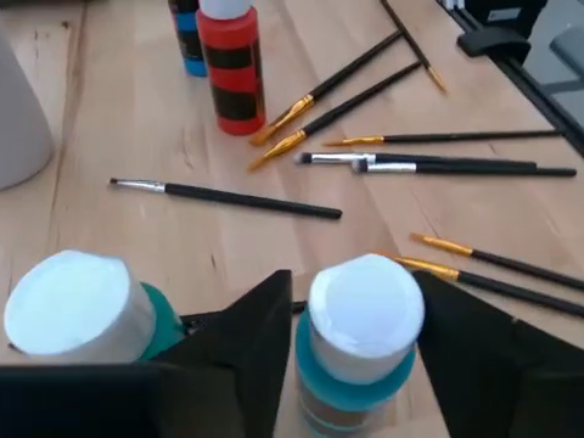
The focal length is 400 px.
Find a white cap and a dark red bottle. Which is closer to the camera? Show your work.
White cap: at (79, 310), depth ≈ 8.6 cm
Dark red bottle: at (229, 31), depth ≈ 20.8 cm
Compare the depths: 8.6 < 20.8
Closer to the camera: white cap
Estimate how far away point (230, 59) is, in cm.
22.0
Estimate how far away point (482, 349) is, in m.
0.067
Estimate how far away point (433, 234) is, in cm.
22.2
